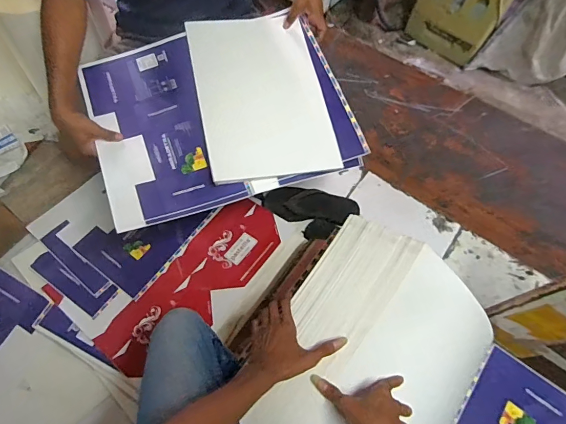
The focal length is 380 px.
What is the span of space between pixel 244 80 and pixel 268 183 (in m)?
0.277

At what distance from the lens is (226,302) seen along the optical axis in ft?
3.031

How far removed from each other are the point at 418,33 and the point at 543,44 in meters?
0.393

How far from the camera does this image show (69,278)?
89.8 cm

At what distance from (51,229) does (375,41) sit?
132.5 cm

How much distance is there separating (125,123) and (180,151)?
5.87 inches

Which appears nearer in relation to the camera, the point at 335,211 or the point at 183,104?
the point at 183,104

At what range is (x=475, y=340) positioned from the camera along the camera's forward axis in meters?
0.804

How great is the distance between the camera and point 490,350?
33.38 inches

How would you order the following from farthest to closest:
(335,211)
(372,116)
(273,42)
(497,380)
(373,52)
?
(373,52), (372,116), (335,211), (273,42), (497,380)

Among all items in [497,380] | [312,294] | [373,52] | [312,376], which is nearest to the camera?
[312,376]

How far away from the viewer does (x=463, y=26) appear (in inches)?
55.87

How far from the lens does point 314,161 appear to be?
865 mm

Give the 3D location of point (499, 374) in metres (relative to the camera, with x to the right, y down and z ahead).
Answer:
(0.425, 0.324, 0.828)

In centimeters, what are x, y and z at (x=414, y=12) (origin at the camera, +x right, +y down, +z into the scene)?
(47.9, -74.6, 149.4)

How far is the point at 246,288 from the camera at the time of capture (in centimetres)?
95.2

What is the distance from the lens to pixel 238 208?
3.433 ft

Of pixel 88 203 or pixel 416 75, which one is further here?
pixel 416 75

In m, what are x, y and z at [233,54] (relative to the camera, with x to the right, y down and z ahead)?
(-0.124, -0.387, 0.924)

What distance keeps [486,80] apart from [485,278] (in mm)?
805

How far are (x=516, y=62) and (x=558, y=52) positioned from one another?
11.5cm

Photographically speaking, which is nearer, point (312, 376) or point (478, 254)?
point (312, 376)

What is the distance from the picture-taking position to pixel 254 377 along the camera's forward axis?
550 mm
